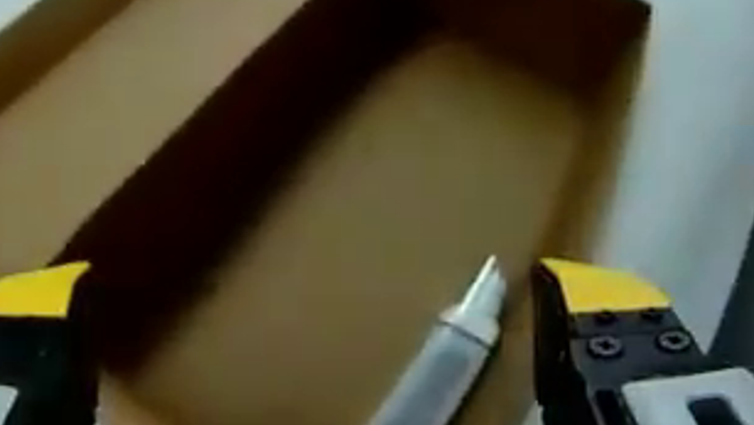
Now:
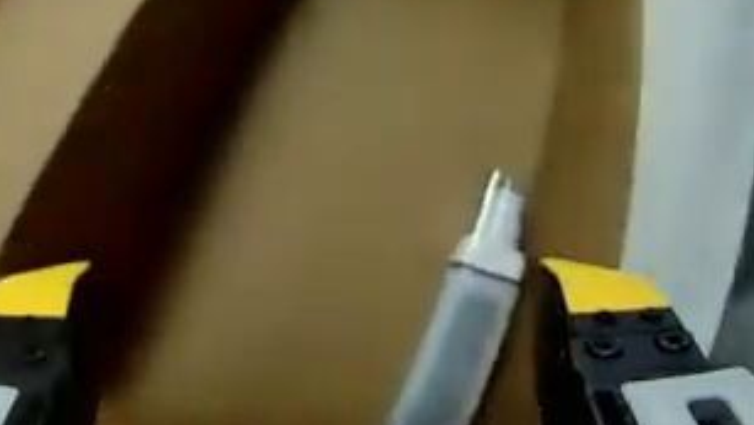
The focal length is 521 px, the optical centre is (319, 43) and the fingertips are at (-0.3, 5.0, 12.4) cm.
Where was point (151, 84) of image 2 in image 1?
[222, 140]
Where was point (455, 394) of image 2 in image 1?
out of view
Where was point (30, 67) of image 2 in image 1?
[125, 101]
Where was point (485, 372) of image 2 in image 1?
[446, 416]
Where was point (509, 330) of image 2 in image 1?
[474, 384]
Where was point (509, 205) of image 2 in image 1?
[496, 285]
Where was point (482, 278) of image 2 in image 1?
[461, 338]
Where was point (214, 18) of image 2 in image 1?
[284, 97]
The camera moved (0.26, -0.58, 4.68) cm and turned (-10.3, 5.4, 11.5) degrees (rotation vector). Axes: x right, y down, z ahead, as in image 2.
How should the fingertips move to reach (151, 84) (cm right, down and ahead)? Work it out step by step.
Match in image 1: (222, 140)
Lens distortion: too large to triangulate
Depth ≈ 17.0 cm
Right of the camera ≈ -5.7 cm
Down from the camera ≈ 1.4 cm
Offset = (right, down, depth) − fingertips = (-5.7, 1.4, 17.0) − (-0.3, 5.0, 12.4) = (-5.4, -3.6, 4.6) cm
If I closed now, would that point be between the fingertips? no
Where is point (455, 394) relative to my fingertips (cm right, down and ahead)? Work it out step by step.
Match in image 1: out of view, so can't triangulate
Depth ≈ 14.3 cm
Right of the camera ≈ 4.6 cm
Down from the camera ≈ 11.9 cm
Offset = (right, down, depth) − fingertips = (4.6, 11.9, 14.3) − (-0.3, 5.0, 12.4) = (4.9, 6.9, 1.9) cm
If I closed now, would that point be between the fingertips? no
